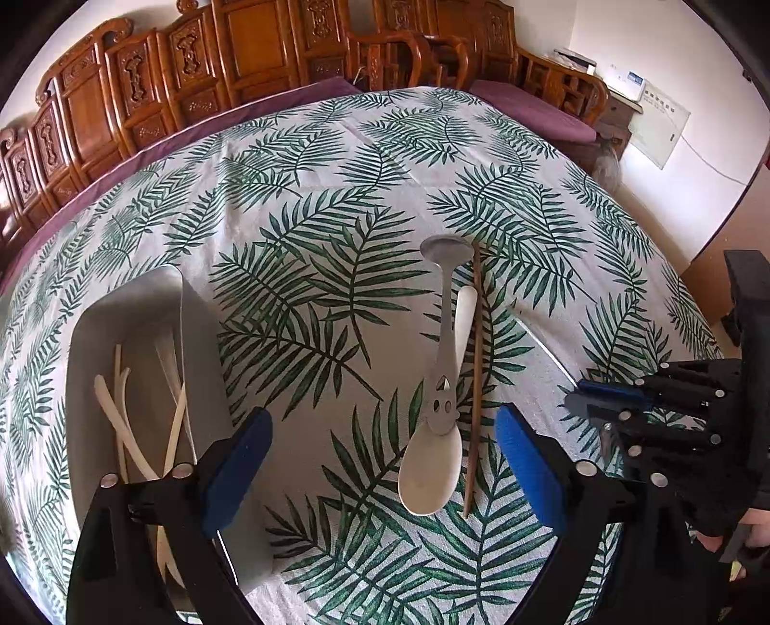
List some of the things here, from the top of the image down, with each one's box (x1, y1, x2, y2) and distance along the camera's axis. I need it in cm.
- purple seat cushion: [470, 80, 596, 143]; 67.1 cm
- metal spoon: [420, 235, 473, 435]; 23.3 cm
- wooden chopstick: [462, 243, 483, 519]; 15.7 cm
- beige plastic utensil: [454, 285, 477, 377]; 20.1 cm
- white plastic spoon: [398, 286, 477, 516]; 14.3 cm

